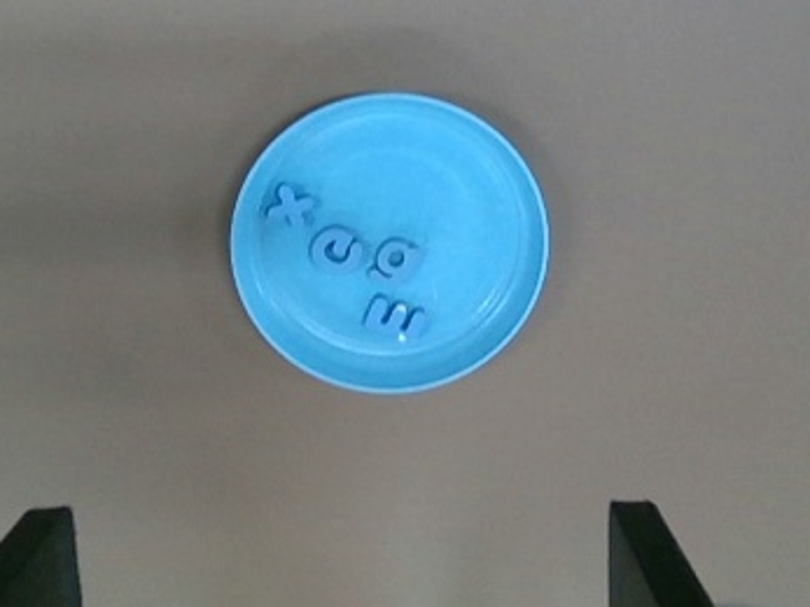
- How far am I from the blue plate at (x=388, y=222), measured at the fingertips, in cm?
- 41.6 cm
